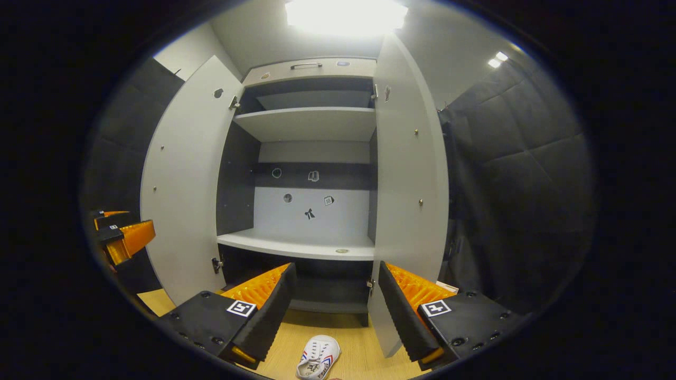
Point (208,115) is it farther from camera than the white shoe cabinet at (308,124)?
No
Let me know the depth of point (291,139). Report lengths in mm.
Approx. 643 millimeters
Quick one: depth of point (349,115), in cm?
Approx. 42.8 centimeters
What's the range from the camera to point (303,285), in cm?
Approx. 56.0 centimeters
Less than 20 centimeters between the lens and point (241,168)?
No
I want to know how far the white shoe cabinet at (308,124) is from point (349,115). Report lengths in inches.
Approx. 5.7 inches
